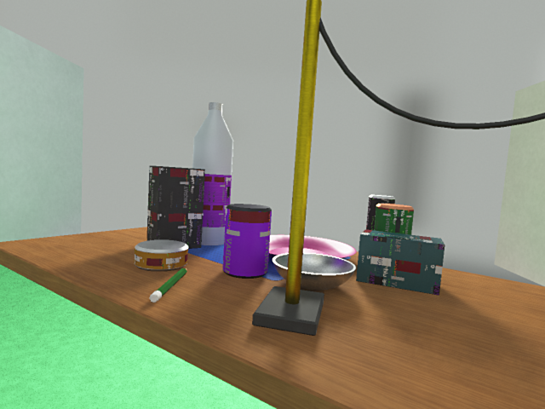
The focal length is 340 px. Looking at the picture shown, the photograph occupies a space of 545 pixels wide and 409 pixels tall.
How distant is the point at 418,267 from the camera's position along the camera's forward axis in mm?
522

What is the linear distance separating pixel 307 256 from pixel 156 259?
0.245 metres

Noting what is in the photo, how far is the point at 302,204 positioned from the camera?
1.279 feet

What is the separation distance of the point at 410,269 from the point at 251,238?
247mm

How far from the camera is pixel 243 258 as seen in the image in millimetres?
525

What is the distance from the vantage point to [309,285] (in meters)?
0.474

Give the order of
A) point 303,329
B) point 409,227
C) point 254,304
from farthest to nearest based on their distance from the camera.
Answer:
1. point 409,227
2. point 254,304
3. point 303,329

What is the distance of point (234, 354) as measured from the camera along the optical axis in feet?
1.020

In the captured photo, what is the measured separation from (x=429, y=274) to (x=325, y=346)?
260 millimetres

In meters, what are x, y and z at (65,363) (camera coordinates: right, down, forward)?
(-1.135, 0.873, 1.888)

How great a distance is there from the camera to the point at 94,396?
1.635m

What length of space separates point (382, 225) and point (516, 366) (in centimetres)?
31.9

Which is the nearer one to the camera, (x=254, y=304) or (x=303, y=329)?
(x=303, y=329)

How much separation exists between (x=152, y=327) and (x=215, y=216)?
39.0cm

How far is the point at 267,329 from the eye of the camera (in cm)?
36.5

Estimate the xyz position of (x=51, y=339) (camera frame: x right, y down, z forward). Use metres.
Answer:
(-1.369, 0.836, 2.128)

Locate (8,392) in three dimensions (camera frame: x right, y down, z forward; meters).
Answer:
(-1.247, 0.889, 1.626)

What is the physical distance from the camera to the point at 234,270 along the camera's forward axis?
0.530 meters

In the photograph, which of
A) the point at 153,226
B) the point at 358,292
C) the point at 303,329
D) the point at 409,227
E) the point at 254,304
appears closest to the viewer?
the point at 303,329

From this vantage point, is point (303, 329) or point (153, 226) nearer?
point (303, 329)

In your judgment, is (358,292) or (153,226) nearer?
(358,292)

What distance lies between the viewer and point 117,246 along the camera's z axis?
0.685 meters

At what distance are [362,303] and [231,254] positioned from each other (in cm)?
20.5
